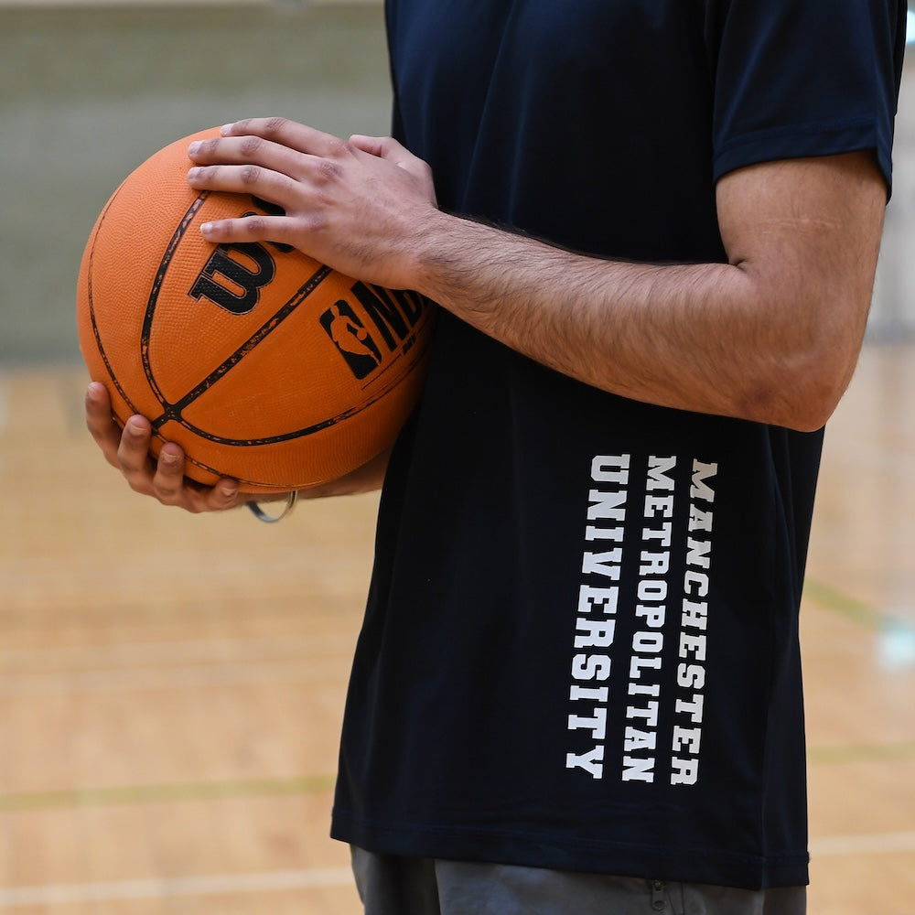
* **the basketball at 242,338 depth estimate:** 1.3 meters
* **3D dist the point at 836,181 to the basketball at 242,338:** 0.4 meters
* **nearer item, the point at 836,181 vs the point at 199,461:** the point at 836,181
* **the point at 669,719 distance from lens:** 1.2 meters
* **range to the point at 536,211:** 1.2 meters
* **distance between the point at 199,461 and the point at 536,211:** 0.3 meters
